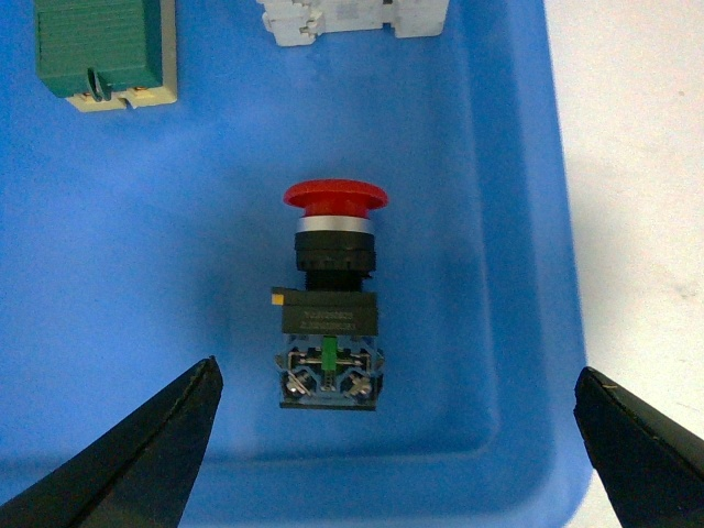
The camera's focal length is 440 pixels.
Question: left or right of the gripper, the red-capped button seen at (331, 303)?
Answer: Left

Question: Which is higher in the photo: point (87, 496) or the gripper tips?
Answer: The gripper tips

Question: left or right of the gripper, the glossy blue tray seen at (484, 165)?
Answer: Right

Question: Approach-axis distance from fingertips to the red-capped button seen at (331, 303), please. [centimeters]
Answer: 4.4 cm

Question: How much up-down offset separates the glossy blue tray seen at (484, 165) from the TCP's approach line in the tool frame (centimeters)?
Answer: 1.7 cm up

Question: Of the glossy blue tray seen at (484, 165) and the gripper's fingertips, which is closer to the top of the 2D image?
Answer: The glossy blue tray seen at (484, 165)

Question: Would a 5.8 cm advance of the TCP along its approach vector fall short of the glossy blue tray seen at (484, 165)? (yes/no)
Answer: Yes

